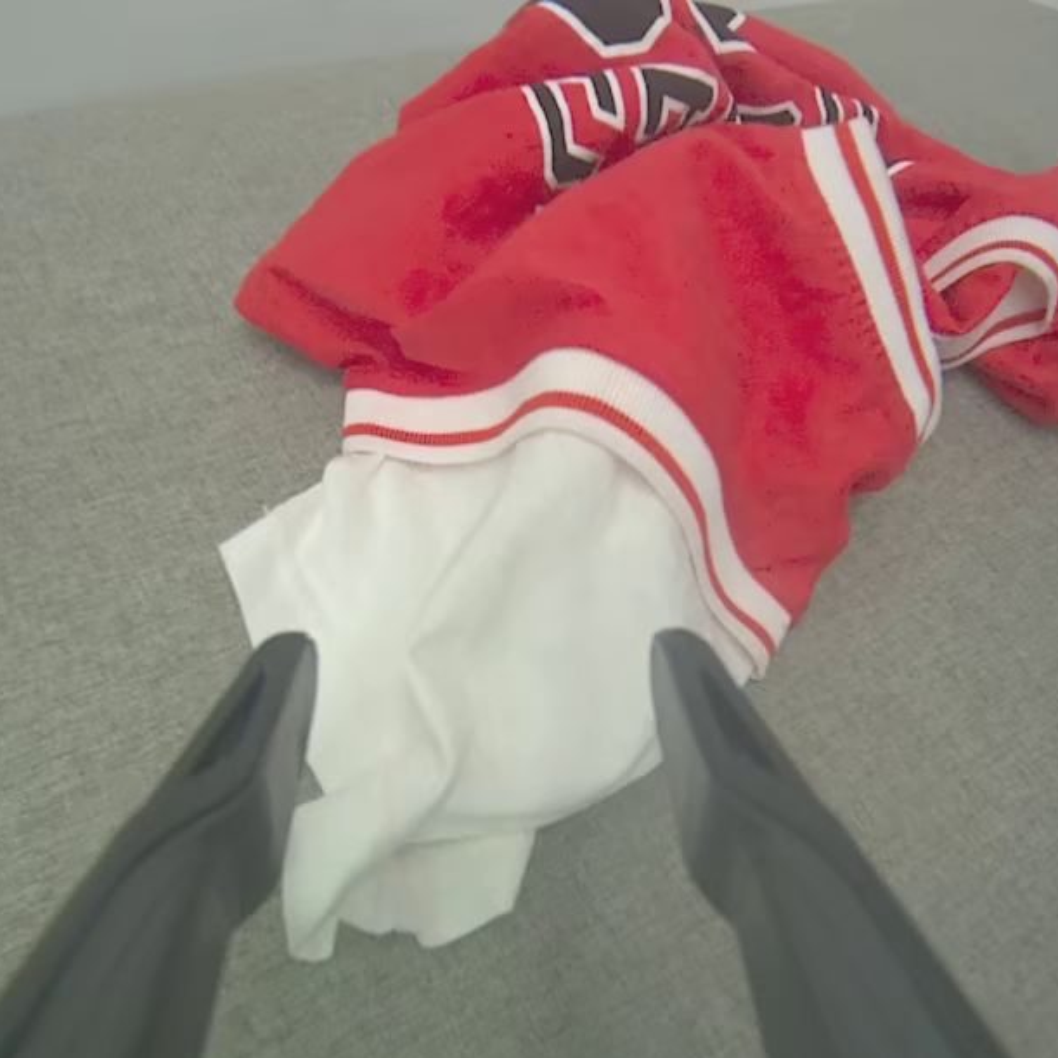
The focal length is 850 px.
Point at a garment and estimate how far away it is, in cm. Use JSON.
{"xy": [658, 262], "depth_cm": 17.4}
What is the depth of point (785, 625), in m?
0.20
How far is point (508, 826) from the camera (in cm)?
15.8
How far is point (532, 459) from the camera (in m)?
0.16
